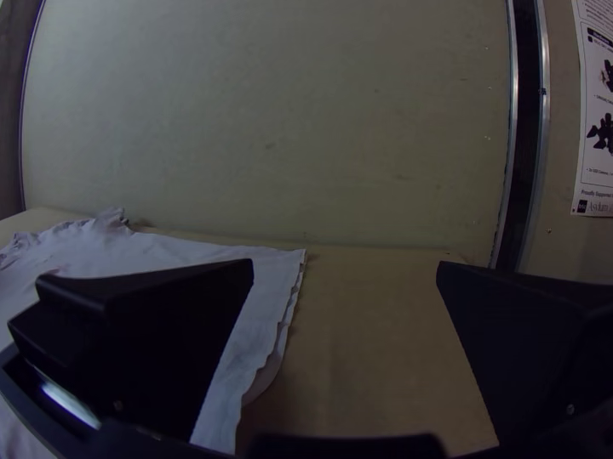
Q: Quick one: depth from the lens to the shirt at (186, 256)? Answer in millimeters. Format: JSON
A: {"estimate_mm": 475}
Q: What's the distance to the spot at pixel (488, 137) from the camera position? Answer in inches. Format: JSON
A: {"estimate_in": 19.1}
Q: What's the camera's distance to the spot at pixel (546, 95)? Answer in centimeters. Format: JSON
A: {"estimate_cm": 41.3}
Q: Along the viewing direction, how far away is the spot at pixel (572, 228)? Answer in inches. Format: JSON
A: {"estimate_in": 19.7}
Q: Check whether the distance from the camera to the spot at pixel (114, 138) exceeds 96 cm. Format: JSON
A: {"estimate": false}
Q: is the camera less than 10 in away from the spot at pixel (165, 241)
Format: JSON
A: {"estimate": false}
